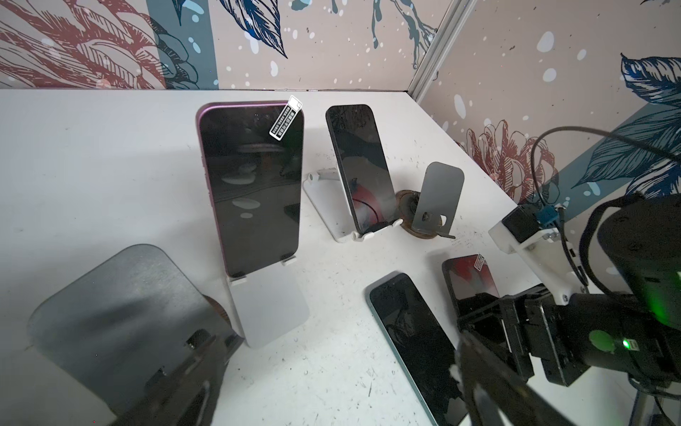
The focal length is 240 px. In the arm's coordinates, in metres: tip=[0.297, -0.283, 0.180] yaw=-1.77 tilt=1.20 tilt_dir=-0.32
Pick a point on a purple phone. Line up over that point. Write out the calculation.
Purple phone: pixel (254, 191)
Where the gripper would land: (280, 394)
Offset right in the picture ≈ -0.052 m
Offset up in the picture ≈ 0.109 m
Picture right, in the arm's axes = (cos(yaw), sin(yaw)) = (cos(-1.77), sin(-1.77)) = (-0.198, -0.980)
Picture up, in the arm's axes = (-sin(yaw), cos(yaw)) = (0.980, -0.198)
Move = offset right × picture right + offset up × picture up = -0.052 × (-0.198, -0.980) + 0.109 × (0.980, -0.198) = (0.117, 0.029) m
Goal = tip + move = (0.297, -0.283) + (0.117, 0.029) = (0.414, -0.254) m
Length of the move = √(0.117² + 0.029²) = 0.121 m
Lined up already (within 0.02 m)? 0.121 ≥ 0.02, so no
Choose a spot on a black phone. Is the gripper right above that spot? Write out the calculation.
Black phone: pixel (361, 166)
Where the gripper would land: (280, 394)
Offset right in the picture ≈ 0.055 m
Offset up in the picture ≈ 0.203 m
Picture right, in the arm's axes = (cos(yaw), sin(yaw)) = (cos(-1.77), sin(-1.77)) = (-0.198, -0.980)
Picture up, in the arm's axes = (-sin(yaw), cos(yaw)) = (0.980, -0.198)
Move = offset right × picture right + offset up × picture up = 0.055 × (-0.198, -0.980) + 0.203 × (0.980, -0.198) = (0.188, -0.094) m
Goal = tip + move = (0.297, -0.283) + (0.188, -0.094) = (0.485, -0.377) m
Length of the move = √(0.188² + (-0.094)²) = 0.210 m
Lined up (within 0.02 m)? 0.210 ≥ 0.02, so no
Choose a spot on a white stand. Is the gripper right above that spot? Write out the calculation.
White stand: pixel (268, 310)
Where the gripper would land: (280, 394)
Offset right in the picture ≈ -0.022 m
Offset up in the picture ≈ 0.065 m
Picture right, in the arm's axes = (cos(yaw), sin(yaw)) = (cos(-1.77), sin(-1.77)) = (-0.198, -0.980)
Picture up, in the arm's axes = (-sin(yaw), cos(yaw)) = (0.980, -0.198)
Move = offset right × picture right + offset up × picture up = -0.022 × (-0.198, -0.980) + 0.065 × (0.980, -0.198) = (0.068, 0.009) m
Goal = tip + move = (0.297, -0.283) + (0.068, 0.009) = (0.365, -0.274) m
Length of the move = √(0.068² + 0.009²) = 0.069 m
Lined up (within 0.02 m)? 0.069 ≥ 0.02, so no
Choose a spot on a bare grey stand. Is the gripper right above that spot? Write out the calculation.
Bare grey stand: pixel (121, 306)
Where the gripper would land: (280, 394)
Offset right in the picture ≈ -0.112 m
Offset up in the picture ≈ 0.031 m
Picture right, in the arm's axes = (cos(yaw), sin(yaw)) = (cos(-1.77), sin(-1.77)) = (-0.198, -0.980)
Picture up, in the arm's axes = (-sin(yaw), cos(yaw)) = (0.980, -0.198)
Move = offset right × picture right + offset up × picture up = -0.112 × (-0.198, -0.980) + 0.031 × (0.980, -0.198) = (0.053, 0.104) m
Goal = tip + move = (0.297, -0.283) + (0.053, 0.104) = (0.350, -0.179) m
Length of the move = √(0.053² + 0.104²) = 0.117 m
Lined up (within 0.02 m)? 0.117 ≥ 0.02, so no
